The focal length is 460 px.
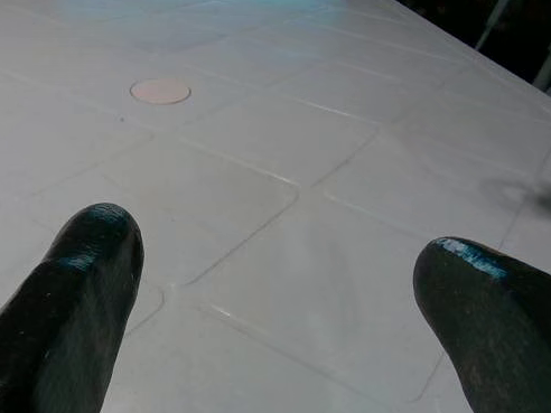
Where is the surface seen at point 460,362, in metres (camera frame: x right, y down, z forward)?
(0.036, 0.030, 0.089)

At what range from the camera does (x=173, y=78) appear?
1.395ft

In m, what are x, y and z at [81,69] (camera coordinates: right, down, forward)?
(-0.183, -0.128, 0.423)

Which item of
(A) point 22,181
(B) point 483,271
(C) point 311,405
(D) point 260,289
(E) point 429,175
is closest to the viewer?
(B) point 483,271

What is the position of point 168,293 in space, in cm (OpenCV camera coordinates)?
(-5.3, 4.3, 22.1)

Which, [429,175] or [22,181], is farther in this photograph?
[429,175]

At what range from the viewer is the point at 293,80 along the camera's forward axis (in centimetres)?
45.0

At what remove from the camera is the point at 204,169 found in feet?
1.017

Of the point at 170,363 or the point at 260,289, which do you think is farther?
the point at 260,289

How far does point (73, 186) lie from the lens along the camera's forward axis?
0.927ft

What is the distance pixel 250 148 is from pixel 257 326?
0.161 m

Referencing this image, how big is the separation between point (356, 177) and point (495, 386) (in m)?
0.250

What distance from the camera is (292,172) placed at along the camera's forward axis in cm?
31.9

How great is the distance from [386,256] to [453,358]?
169 mm

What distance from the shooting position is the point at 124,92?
0.392 m

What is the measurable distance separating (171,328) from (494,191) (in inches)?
9.46

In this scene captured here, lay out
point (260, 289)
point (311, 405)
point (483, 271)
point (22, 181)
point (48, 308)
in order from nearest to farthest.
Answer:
point (48, 308) < point (483, 271) < point (311, 405) < point (260, 289) < point (22, 181)

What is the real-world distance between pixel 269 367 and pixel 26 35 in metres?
0.469

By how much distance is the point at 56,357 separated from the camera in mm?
60

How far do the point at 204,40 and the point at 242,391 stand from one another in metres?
0.427

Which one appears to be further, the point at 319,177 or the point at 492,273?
the point at 319,177

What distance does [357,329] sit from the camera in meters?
0.218

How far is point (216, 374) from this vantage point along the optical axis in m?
0.191
